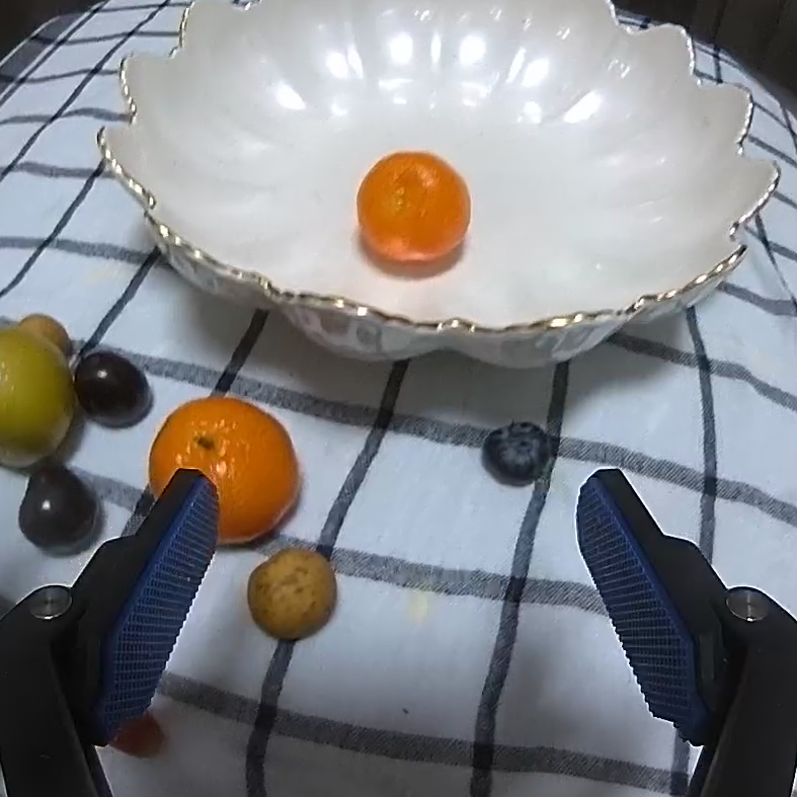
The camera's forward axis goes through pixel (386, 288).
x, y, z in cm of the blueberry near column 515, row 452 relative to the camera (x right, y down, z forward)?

(3.8, 4.6, 19.5)

